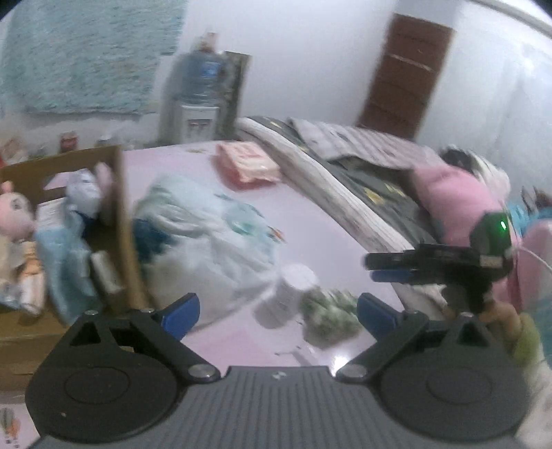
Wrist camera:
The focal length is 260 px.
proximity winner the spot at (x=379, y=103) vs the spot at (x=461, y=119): the spot at (x=461, y=119)
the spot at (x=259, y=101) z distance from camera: 6.5 ft
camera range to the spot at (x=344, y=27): 6.0 ft
